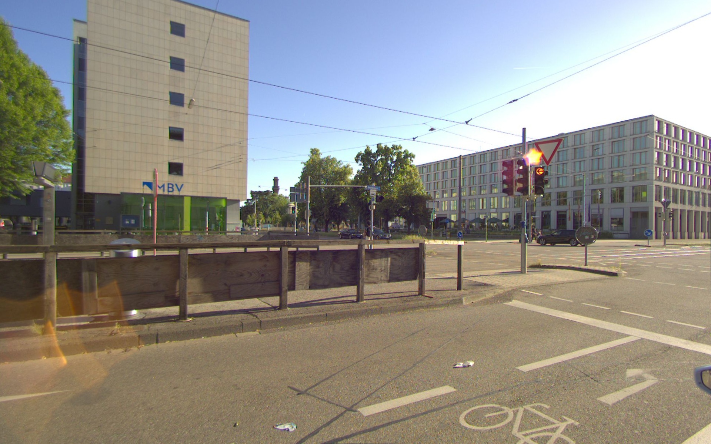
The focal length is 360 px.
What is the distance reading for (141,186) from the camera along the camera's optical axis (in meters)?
34.3

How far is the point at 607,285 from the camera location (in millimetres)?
9263

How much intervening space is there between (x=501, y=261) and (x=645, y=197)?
7439cm

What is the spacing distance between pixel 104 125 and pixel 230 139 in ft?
35.8

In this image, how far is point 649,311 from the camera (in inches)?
258

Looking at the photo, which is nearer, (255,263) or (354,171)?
(255,263)

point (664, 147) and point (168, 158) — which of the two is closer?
point (168, 158)

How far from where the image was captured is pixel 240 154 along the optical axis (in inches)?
1529

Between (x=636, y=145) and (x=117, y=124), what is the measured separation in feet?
282

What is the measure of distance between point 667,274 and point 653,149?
7803 cm

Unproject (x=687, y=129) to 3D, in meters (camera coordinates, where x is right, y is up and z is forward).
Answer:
(71.57, 19.88, 79.27)

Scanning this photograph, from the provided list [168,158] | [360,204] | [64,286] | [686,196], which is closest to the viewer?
[64,286]

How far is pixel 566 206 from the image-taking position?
76.9m

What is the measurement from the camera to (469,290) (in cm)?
771

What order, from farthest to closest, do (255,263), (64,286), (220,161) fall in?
(220,161) > (255,263) > (64,286)

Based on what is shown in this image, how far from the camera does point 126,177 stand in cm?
3367

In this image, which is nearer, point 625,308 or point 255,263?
point 255,263

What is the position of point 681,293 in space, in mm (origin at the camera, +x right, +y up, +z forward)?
(7473, -1524, 8414)

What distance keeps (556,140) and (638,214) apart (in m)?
77.9

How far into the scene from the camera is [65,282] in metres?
4.42

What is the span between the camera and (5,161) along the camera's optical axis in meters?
23.5

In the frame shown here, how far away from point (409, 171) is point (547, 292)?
5231 centimetres

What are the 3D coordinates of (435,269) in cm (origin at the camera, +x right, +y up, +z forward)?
(259, -143, 1220)
